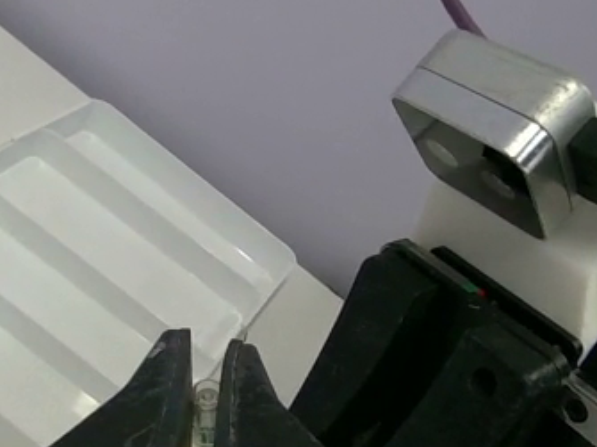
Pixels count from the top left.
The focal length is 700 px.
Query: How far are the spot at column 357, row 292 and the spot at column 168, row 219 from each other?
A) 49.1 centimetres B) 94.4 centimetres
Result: A
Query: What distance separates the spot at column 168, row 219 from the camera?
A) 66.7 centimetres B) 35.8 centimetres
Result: A
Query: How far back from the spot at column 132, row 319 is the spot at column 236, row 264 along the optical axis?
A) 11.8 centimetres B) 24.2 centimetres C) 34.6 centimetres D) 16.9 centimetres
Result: A
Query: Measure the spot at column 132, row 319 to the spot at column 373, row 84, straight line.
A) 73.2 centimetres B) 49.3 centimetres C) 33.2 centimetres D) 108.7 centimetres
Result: C
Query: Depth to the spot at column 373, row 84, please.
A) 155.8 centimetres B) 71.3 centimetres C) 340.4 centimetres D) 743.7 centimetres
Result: B
